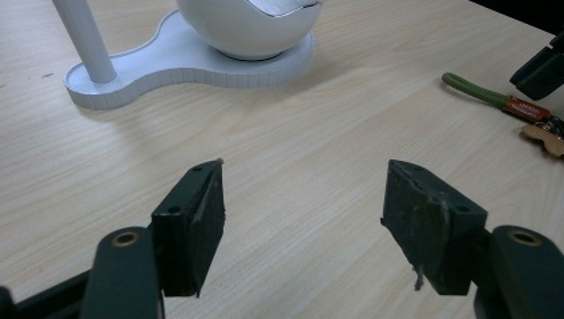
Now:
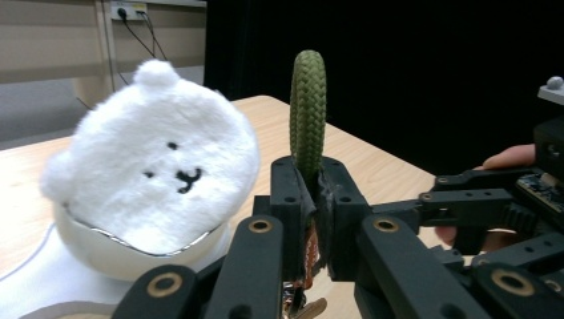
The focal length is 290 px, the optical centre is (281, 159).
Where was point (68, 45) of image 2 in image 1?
out of view
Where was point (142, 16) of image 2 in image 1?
out of view
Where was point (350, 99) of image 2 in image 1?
out of view
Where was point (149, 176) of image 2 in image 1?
out of view
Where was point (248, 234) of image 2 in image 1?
on the gripper
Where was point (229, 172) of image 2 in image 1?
out of view
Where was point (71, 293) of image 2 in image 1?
[187, 63]
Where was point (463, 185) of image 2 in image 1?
moved
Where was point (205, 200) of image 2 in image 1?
out of view
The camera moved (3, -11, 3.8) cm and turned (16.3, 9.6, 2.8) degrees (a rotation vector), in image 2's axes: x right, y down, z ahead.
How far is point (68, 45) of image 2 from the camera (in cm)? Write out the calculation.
Same point in image 1: out of view, so can't triangulate
Depth by eye ≈ 133.5 cm
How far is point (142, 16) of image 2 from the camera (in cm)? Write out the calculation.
Same point in image 1: out of view, so can't triangulate
Depth by eye ≈ 149.1 cm
